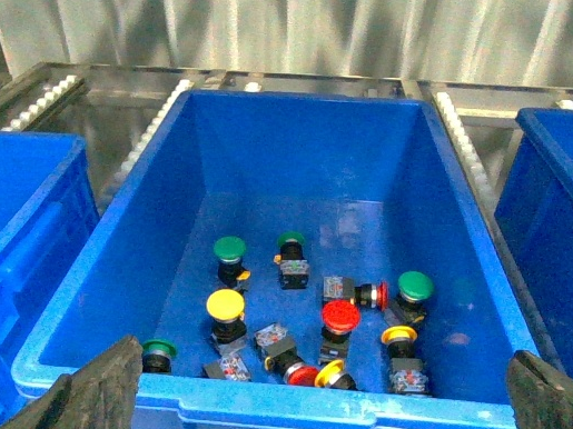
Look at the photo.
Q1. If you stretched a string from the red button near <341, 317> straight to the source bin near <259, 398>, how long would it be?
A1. 20.0 cm

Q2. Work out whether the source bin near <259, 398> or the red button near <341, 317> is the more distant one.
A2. the red button

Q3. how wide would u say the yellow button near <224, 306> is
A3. 3.9 cm

